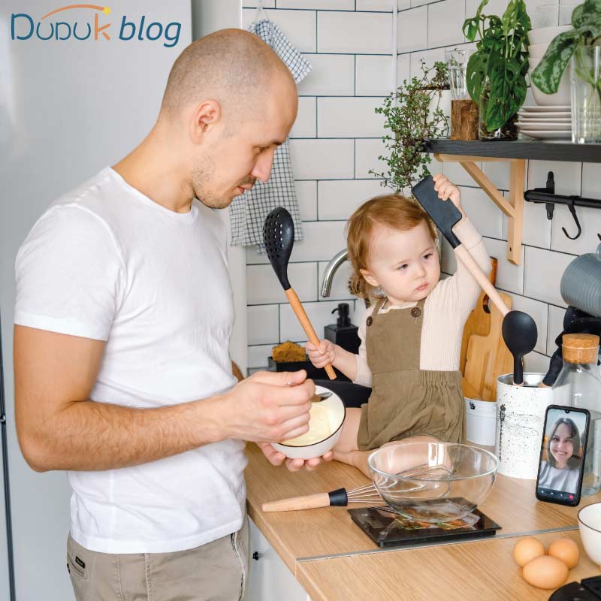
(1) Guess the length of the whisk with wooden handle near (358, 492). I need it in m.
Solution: 0.285 meters
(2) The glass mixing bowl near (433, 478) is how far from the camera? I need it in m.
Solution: 1.893 meters
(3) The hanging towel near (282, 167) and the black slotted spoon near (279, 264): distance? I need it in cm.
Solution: 77.0 centimeters
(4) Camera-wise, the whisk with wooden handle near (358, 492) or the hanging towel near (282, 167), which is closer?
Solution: The whisk with wooden handle
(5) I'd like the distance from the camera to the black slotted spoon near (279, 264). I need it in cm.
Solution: 205.7 centimeters
